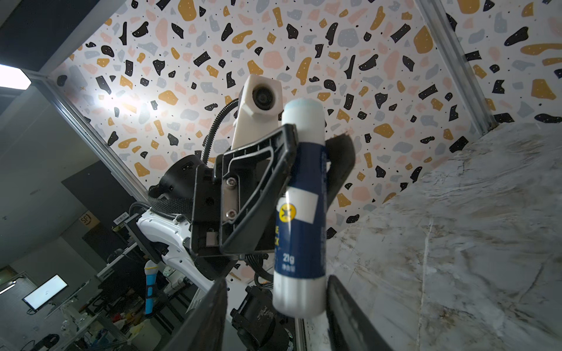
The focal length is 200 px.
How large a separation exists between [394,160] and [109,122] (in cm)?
95.7

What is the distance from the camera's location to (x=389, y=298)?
0.38m

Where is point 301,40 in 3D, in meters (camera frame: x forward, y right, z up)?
(0.608, 0.076, 0.384)

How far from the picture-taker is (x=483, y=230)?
367 millimetres

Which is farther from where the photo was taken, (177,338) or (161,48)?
(161,48)

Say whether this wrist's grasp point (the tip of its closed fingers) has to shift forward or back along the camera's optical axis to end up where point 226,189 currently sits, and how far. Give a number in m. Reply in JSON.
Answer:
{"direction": "forward", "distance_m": 0.041}

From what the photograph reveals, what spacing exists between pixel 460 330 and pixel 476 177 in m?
0.35

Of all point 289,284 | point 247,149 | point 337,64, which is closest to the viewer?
point 289,284

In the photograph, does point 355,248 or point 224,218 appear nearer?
point 224,218

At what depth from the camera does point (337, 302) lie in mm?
76

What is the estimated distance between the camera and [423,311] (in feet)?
1.08

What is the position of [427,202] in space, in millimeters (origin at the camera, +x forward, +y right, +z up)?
(505, 387, -69)

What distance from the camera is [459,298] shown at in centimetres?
31.1

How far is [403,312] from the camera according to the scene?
344mm

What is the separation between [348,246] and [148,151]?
708mm

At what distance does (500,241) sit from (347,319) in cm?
45.2

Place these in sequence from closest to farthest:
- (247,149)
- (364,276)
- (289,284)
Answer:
1. (289,284)
2. (247,149)
3. (364,276)

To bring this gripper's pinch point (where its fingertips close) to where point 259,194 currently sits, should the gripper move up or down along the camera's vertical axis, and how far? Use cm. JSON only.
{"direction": "up", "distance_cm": 4.0}

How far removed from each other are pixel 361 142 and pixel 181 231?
57.7 centimetres

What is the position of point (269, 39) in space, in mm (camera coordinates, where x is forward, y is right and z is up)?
(614, -21, 392)

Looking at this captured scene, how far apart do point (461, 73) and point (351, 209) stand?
491mm

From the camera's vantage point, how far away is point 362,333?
0.202 feet

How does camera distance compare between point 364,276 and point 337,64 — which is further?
point 337,64

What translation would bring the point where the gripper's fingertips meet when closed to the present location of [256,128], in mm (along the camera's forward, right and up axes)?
(87, -17, 89)

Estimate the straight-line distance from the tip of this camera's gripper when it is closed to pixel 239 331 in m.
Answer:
0.37

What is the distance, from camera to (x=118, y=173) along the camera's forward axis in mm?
663

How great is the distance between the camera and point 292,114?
3.89 inches
